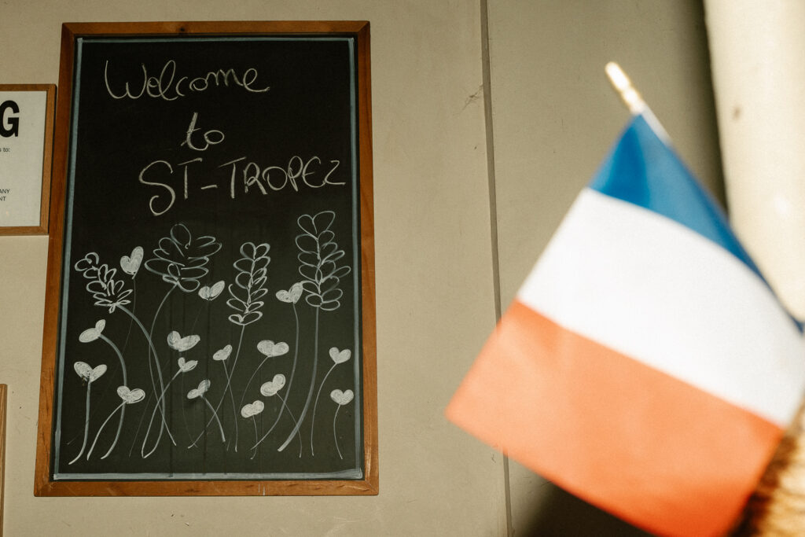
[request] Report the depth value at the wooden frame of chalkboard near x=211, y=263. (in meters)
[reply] 1.30 metres
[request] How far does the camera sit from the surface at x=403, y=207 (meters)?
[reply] 1.34 metres
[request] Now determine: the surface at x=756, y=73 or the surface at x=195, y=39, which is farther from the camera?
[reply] The surface at x=195, y=39
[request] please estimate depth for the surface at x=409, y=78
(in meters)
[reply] 1.37 metres
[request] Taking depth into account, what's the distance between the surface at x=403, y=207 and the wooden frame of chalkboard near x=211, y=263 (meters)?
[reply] 0.36 metres
